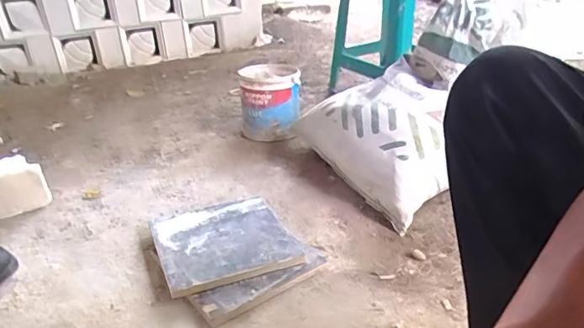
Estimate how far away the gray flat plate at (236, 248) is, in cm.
95.2
